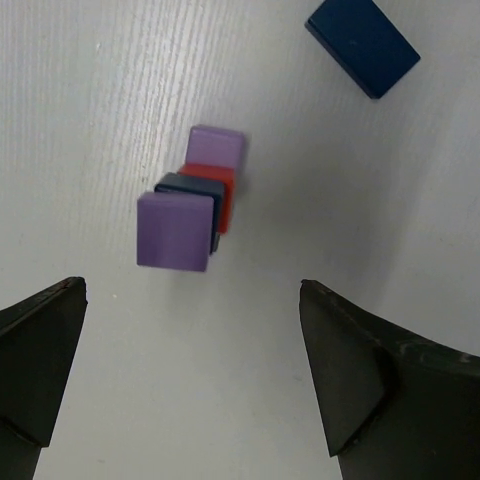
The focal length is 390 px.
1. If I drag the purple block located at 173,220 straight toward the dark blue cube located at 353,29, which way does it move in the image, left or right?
Right.
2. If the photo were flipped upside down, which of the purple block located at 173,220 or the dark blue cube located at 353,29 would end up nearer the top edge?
The purple block.
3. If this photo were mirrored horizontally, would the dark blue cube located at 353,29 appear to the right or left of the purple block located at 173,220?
Left.
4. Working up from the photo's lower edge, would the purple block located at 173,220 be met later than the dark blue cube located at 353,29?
No.
